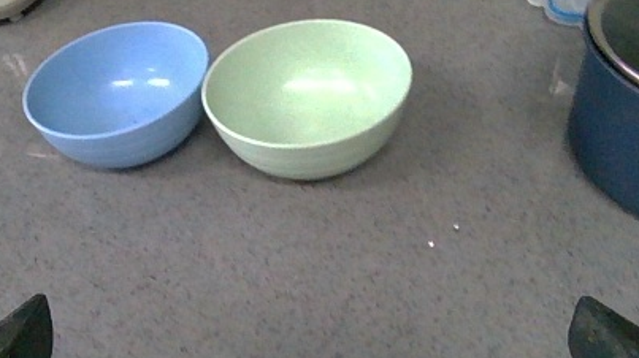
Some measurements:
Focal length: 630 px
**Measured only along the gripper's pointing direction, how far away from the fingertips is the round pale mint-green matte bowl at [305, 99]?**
About 35.2 cm

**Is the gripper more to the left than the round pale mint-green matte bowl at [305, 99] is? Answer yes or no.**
Yes

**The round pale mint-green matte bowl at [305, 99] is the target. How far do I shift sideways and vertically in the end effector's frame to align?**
3.5 cm right, then 11.7 cm down

